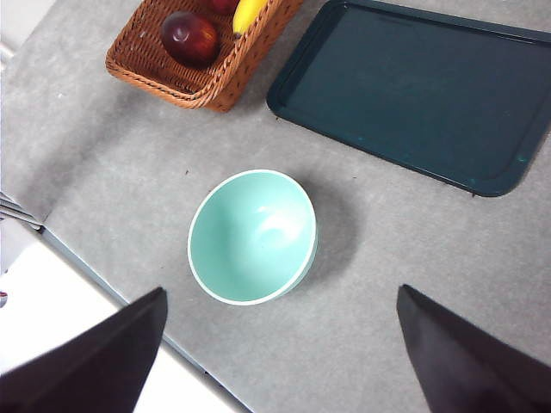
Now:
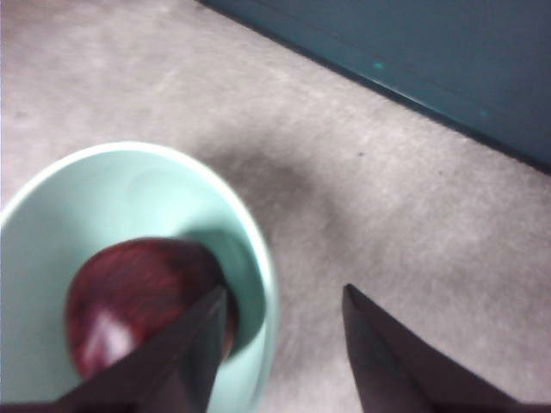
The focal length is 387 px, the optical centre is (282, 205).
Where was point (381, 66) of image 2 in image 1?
[362, 138]
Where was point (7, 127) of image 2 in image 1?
[179, 178]
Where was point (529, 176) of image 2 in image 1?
[429, 181]
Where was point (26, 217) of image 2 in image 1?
[209, 206]
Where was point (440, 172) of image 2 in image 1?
[390, 182]
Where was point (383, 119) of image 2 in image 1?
[364, 161]
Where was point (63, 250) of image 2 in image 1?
[220, 224]
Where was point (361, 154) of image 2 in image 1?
[354, 177]
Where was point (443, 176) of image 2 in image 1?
[392, 184]
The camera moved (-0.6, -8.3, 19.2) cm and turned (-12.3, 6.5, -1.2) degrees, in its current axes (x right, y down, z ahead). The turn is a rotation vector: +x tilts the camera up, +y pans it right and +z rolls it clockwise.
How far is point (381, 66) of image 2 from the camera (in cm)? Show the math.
Match in image 1: (362, 138)
Lens distortion: small
Corrected for the turn = (362, 138) rotated by (12.3, -6.5, 1.2) degrees = (323, 51)
Parallax in x = 323 − 381 = -58 px
Pixels from centre = 323 − 282 = 41 px
Depth = (focal length × move right − pixels from centre × move ahead) ÷ parallax = (387 × (-0.6) − 41 × 19.2) ÷ (-58) = (-232.2 − 787.2) ÷ (-58) = -1019.4 ÷ (-58) = 17.6 cm
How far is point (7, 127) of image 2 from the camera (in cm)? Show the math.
Match in image 1: (179, 178)
Lens distortion: small
Corrected for the turn = (179, 178) rotated by (12.3, -6.5, 1.2) degrees = (126, 86)
Parallax in x = 126 − 7 = 119 px
Pixels from centre = 126 − 282 = -156 px
Depth = (focal length × move right − pixels from centre × move ahead) ÷ parallax = (387 × (-0.6) − (-156) × 19.2) ÷ 119 = (-232.2 − (-2995.2)) ÷ 119 = 2763 ÷ 119 = 23.2 cm
